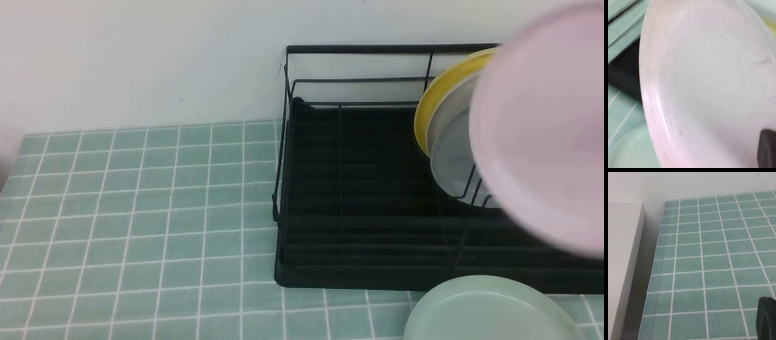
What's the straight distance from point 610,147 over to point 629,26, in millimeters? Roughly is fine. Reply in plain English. As the crow flies, point 610,147 to point 629,26 is 326 millimeters.
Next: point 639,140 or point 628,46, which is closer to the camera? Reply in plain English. Between point 628,46 and point 639,140, the nearer to the camera turns out to be point 639,140.
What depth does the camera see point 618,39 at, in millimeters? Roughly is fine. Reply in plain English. The distance from the camera to point 618,39 is 563 millimeters.
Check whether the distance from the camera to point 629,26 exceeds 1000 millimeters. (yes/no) no
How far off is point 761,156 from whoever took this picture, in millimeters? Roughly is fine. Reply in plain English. The camera is separated from point 761,156 by 107 millimeters.
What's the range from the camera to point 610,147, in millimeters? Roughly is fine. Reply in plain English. The estimated depth of point 610,147 from the camera is 431 millimeters.
